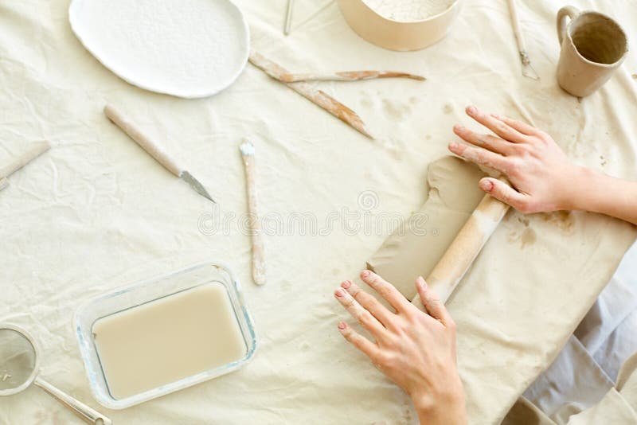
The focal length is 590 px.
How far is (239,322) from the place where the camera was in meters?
0.94

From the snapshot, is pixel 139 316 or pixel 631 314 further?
pixel 631 314

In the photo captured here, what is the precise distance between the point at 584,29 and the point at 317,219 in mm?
610

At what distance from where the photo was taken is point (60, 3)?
1.12m

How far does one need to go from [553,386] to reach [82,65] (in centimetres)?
103

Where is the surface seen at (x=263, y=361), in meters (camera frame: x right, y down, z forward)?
(-0.09, 0.23, 0.93)

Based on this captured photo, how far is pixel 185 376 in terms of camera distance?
0.90m

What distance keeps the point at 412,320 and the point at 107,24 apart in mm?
768

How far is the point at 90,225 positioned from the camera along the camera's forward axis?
3.23ft

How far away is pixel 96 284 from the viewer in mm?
951

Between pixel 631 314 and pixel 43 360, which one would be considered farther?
pixel 631 314

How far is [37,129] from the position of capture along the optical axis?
1032 mm

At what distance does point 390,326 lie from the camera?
2.98 ft

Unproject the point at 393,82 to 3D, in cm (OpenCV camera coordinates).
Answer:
(15, -25, 115)

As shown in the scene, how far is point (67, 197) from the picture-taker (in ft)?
3.27

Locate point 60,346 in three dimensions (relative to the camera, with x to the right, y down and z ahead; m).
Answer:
(-0.39, 0.20, 0.91)

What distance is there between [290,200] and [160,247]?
233mm

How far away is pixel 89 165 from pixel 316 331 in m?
0.48

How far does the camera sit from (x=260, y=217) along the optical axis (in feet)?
3.35

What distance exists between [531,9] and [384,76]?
358 millimetres

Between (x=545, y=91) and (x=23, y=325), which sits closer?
(x=23, y=325)
